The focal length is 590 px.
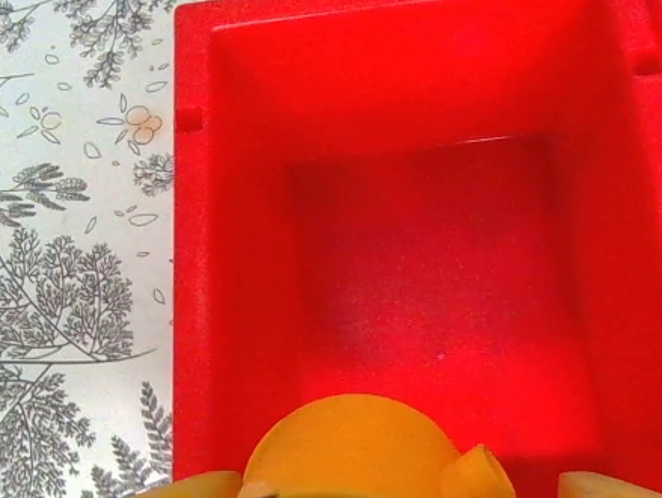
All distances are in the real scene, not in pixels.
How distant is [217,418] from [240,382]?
0.016 meters

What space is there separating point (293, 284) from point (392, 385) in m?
0.049

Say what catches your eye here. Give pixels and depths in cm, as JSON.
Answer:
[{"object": "orange-yellow lego", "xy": [356, 453], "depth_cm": 7.8}]

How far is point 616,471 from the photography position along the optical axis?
0.165 meters

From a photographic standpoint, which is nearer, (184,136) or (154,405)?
(184,136)

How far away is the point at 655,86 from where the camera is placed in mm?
134

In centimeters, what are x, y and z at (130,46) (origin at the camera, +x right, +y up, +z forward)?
(-8.4, 8.5, 26.2)

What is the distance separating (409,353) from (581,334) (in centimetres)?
5.8

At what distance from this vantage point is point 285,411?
0.179 meters

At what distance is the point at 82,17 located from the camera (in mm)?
271

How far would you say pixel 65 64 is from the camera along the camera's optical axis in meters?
0.265

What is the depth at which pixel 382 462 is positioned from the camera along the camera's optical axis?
0.252ft

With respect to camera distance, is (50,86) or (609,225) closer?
(609,225)

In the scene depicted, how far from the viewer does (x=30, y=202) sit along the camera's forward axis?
24.7 cm

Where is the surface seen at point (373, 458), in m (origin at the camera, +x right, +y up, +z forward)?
(0.006, -0.028, 0.078)

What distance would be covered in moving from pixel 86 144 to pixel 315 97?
0.117 m

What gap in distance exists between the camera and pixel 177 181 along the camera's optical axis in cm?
14.7
